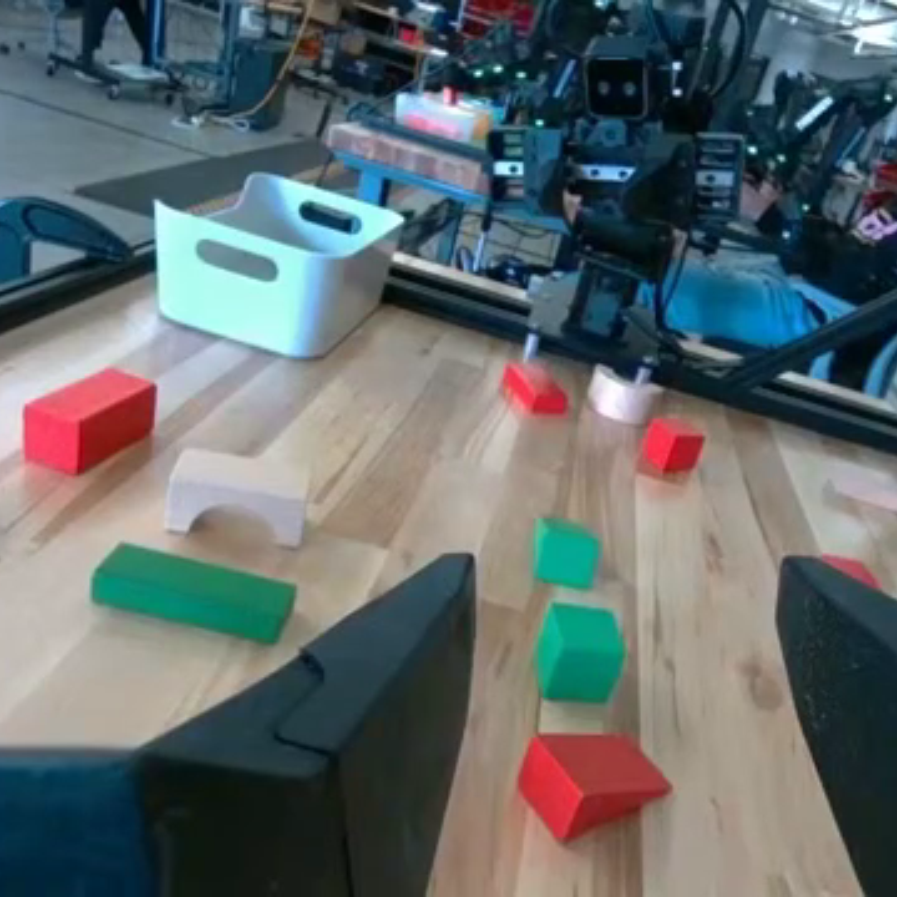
**Question:** Should a stitched panorama frame go on the right or left edge to reveal more space on the side of the gripper opposite the green bar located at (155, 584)?
**Answer:** Right

**Question:** In photo terms, if a rope tied to the green bar is pulled rightwards, does the green bar move toward the centre or away from the centre?
**Answer:** Toward the centre

**Question:** From the middle of the image, which direction, right or left, should a sideways sweep go so that it reaches the border having never met the red block located at (90, 419)?
**Answer:** Right

**Question:** Would a line sliding down from the top of the photo reach the red block located at (90, 419) before the green cube located at (581, 644)?
**Answer:** Yes

**Question:** In the camera view, does sliding the red block located at (90, 419) toward the green cube located at (581, 644) mean moving it left or right?
**Answer:** Right

